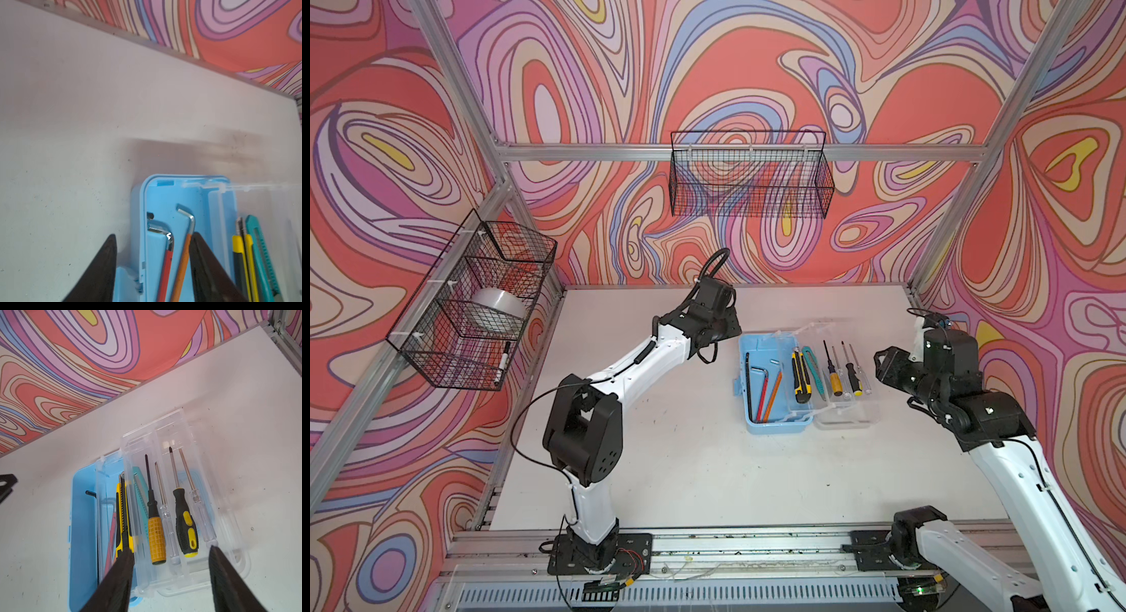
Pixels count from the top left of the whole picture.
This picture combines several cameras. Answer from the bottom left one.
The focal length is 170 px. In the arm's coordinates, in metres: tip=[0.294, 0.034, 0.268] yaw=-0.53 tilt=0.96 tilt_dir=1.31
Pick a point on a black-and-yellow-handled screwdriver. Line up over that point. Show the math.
Black-and-yellow-handled screwdriver: at (184, 527)
Going straight down, the gripper lands at: (215, 548)
Error right in the picture ≈ -0.022 m
Error up in the picture ≈ 0.025 m
Picture right, in the arm's axes = (cos(yaw), sin(yaw)) = (cos(-0.53), sin(-0.53)) = (0.863, -0.506)
Picture up, in the arm's axes = (-sin(yaw), cos(yaw)) = (0.506, 0.863)
Move = error right * picture right + error up * picture up = -0.022 * (0.863, -0.506) + 0.025 * (0.506, 0.863) = (-0.006, 0.033) m
Goal = tip + move = (0.294, 0.034) + (-0.006, 0.033) = (0.288, 0.067) m
Distance to move = sqrt((-0.006)^2 + 0.033^2) = 0.034 m
Already lined up (within 0.02 m)? 0.034 >= 0.02, so no
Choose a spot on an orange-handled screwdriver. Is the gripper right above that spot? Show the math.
Orange-handled screwdriver: at (157, 540)
Going straight down, the gripper lands at: (215, 548)
Error right in the picture ≈ -0.065 m
Error up in the picture ≈ 0.012 m
Picture right, in the arm's axes = (cos(yaw), sin(yaw)) = (cos(-0.53), sin(-0.53)) = (0.863, -0.506)
Picture up, in the arm's axes = (-sin(yaw), cos(yaw)) = (0.506, 0.863)
Move = error right * picture right + error up * picture up = -0.065 * (0.863, -0.506) + 0.012 * (0.506, 0.863) = (-0.050, 0.043) m
Goal = tip + move = (0.294, 0.034) + (-0.050, 0.043) = (0.244, 0.077) m
Distance to move = sqrt((-0.050)^2 + 0.043^2) = 0.066 m
Lined up (within 0.02 m)? 0.066 >= 0.02, so no
